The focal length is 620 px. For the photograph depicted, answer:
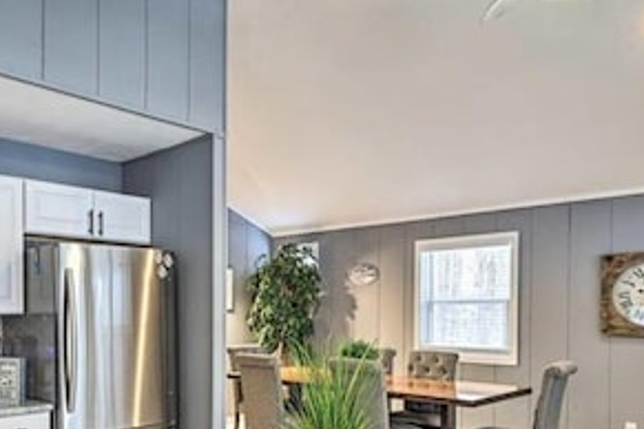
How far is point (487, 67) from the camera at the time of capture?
15.9 feet

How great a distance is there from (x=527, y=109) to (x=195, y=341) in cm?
310

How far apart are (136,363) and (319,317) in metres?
4.53

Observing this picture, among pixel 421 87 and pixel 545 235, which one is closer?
pixel 421 87

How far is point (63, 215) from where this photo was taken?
3375 millimetres

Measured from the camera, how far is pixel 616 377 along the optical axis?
6027mm

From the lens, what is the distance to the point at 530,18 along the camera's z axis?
4411 millimetres

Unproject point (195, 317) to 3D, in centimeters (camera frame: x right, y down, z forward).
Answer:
(-74, 60, 355)

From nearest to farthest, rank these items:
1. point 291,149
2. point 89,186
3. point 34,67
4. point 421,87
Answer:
point 34,67
point 89,186
point 421,87
point 291,149

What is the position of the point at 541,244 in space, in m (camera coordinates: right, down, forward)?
(1.94, 0.34, 6.52)

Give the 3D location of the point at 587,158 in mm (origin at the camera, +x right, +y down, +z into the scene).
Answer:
(2001, -380, 5750)

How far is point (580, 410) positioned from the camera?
6.14 meters

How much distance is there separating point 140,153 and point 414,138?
2.61 metres

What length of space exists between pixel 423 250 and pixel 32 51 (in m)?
5.15

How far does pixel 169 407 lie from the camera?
3.45 meters

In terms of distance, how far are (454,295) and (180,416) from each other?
13.3 feet

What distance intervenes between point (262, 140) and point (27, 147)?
9.44 feet

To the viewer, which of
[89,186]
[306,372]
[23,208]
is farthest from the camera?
[89,186]

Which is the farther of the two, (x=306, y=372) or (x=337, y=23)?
(x=337, y=23)

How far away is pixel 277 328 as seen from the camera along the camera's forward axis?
7.28m

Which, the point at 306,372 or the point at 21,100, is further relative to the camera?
the point at 21,100

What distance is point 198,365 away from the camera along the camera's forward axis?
3480 mm

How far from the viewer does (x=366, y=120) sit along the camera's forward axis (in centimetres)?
556
